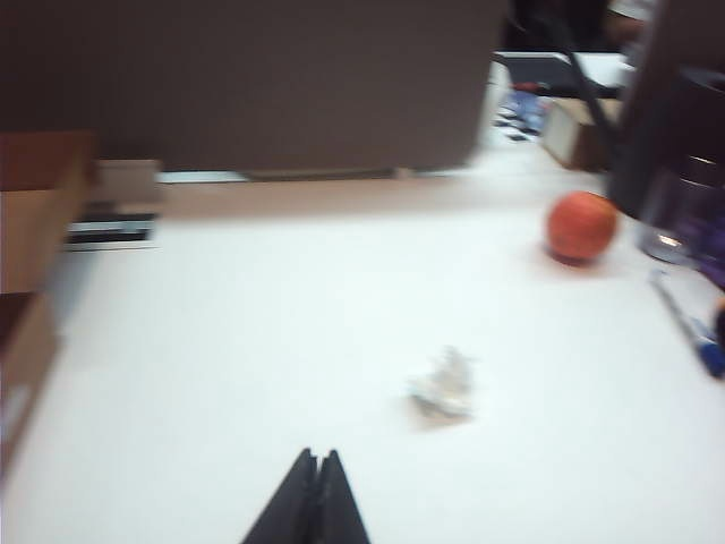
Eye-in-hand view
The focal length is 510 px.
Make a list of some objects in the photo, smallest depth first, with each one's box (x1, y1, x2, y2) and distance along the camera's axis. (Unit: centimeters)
- cardboard box: [0, 294, 57, 475], 37.4 cm
- blue pen: [650, 270, 725, 379], 45.6 cm
- cardboard box: [0, 131, 96, 292], 54.1 cm
- clear glass cup: [639, 158, 725, 265], 57.0 cm
- cardboard box: [540, 99, 621, 171], 77.7 cm

